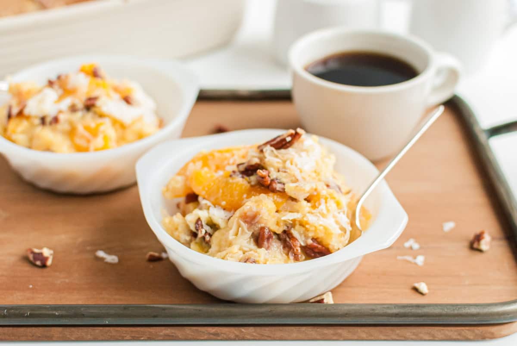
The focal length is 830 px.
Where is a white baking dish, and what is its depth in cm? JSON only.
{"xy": [266, 274], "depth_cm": 41.2}
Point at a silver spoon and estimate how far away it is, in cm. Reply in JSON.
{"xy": [395, 160], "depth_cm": 47.5}
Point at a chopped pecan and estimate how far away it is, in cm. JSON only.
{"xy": [283, 139], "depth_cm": 46.3}
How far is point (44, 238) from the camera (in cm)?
48.9
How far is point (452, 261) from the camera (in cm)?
47.0
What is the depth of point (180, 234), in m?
0.45
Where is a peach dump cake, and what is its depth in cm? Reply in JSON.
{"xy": [263, 201], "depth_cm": 43.9}
